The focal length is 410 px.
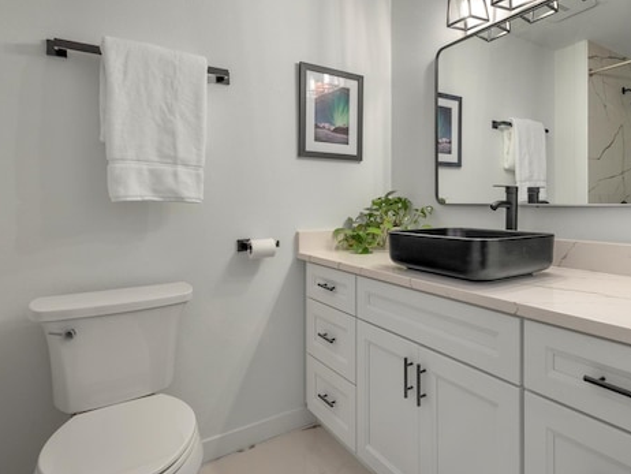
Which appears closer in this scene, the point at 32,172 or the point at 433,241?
the point at 433,241

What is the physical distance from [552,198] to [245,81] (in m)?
1.36

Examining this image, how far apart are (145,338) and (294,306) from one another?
704mm

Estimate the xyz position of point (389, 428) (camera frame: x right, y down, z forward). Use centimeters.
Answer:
(26, 65, 140)

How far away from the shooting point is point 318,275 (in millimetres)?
1855

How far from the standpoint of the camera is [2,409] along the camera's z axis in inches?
58.9

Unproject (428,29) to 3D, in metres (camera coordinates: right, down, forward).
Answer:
(0.56, -1.02, 1.99)

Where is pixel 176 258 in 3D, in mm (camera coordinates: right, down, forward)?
(-551, 88, 1741)

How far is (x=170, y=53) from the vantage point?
1592 millimetres

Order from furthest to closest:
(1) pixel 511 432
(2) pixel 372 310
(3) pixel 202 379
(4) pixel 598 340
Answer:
1. (3) pixel 202 379
2. (2) pixel 372 310
3. (1) pixel 511 432
4. (4) pixel 598 340

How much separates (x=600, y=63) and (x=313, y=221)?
4.30ft

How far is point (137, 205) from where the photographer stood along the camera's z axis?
1.66 m

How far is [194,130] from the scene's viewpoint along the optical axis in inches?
63.9

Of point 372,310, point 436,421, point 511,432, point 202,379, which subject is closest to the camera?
point 511,432

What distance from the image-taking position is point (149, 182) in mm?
1554

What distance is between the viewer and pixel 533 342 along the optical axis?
0.90 metres

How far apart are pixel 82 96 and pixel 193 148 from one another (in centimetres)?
41

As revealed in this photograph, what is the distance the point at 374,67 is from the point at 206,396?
1.81 metres

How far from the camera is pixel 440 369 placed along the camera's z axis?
1172 millimetres

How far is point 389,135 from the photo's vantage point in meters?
2.26

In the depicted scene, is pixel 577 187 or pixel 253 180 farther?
pixel 253 180

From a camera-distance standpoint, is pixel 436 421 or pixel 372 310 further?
pixel 372 310

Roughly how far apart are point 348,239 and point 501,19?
1.14m
